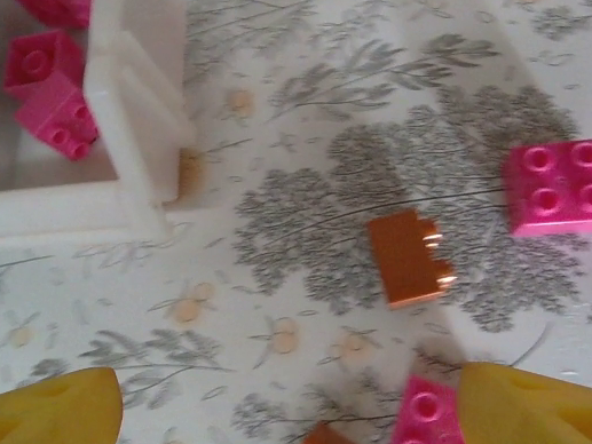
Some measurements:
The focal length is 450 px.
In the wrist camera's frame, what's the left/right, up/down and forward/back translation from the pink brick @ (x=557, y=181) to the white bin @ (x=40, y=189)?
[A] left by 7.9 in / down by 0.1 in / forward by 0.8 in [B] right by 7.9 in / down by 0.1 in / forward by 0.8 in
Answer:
[A]
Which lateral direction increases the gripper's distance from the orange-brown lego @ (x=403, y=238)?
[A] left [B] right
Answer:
[A]
